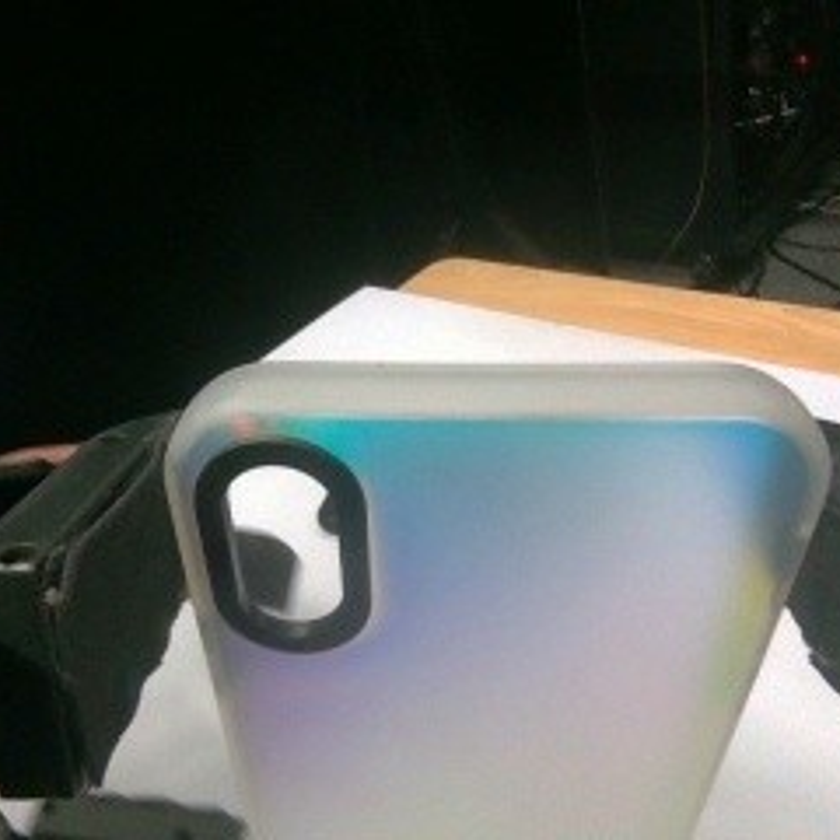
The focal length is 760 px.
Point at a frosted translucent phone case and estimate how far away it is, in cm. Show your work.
Location: (579, 502)
Endpoints: (194, 602), (782, 602)
Apparent size = 782 - 194 = 588 px
Actual size ≈ 6.3 cm
Distance = focal length × actual size / apparent size = 760 × 6.3 / 588 = 8.1 cm
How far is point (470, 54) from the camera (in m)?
1.418
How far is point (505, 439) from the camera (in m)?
0.071
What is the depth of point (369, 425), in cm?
7.1
